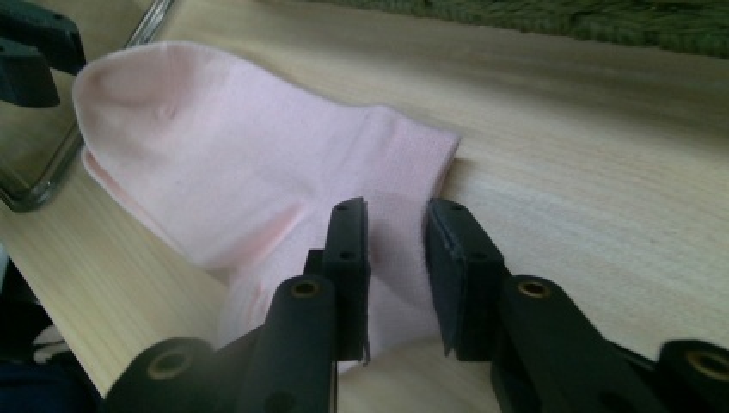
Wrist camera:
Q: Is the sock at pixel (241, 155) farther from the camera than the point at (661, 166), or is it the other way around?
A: the sock at pixel (241, 155)
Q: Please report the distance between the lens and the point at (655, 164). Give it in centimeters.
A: 9.9 centimeters
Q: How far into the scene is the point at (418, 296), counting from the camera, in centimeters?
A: 9.4 centimeters
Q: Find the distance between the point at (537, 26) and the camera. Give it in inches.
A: 4.8 inches
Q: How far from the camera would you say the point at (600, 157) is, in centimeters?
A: 10.5 centimeters
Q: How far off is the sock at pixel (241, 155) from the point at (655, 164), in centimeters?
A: 14.2 centimeters
